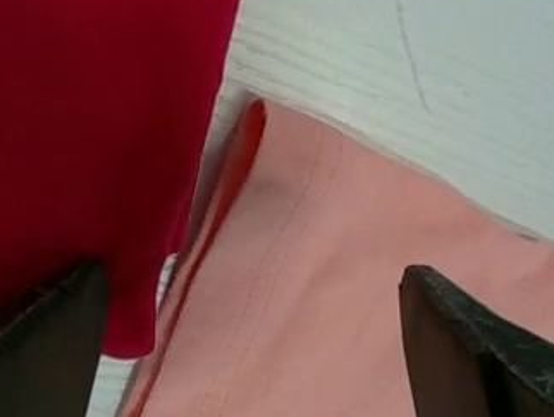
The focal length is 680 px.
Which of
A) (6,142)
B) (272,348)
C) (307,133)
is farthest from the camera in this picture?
(272,348)

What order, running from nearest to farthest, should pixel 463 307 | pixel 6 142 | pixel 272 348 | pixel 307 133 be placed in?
1. pixel 463 307
2. pixel 6 142
3. pixel 307 133
4. pixel 272 348

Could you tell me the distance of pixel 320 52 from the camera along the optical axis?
176mm

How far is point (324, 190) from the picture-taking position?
183 mm

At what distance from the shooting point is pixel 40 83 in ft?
0.449

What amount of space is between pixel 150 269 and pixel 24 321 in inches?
2.26

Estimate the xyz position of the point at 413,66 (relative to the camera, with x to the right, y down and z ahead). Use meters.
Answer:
(0.038, -0.040, 0.188)

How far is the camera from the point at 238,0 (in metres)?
0.150

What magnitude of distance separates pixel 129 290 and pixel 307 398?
7.7cm

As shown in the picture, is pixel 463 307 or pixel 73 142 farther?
pixel 73 142

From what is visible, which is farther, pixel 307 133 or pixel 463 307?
pixel 307 133

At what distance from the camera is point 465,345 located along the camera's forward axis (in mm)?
97

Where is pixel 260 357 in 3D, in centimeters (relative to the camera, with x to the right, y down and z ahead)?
(-0.5, 4.3, 19.8)

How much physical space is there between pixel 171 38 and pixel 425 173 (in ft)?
0.303

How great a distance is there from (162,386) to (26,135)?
8.3cm

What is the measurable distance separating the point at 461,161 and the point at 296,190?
0.059 m

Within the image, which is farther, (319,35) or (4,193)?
(319,35)

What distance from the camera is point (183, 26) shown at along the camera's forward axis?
5.69 inches

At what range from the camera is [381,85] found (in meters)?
0.186

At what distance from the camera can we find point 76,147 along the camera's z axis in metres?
0.145

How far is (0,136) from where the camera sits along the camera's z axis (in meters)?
0.137

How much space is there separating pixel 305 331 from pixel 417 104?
74mm

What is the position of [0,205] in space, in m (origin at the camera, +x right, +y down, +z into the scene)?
(-0.058, -0.001, 0.142)
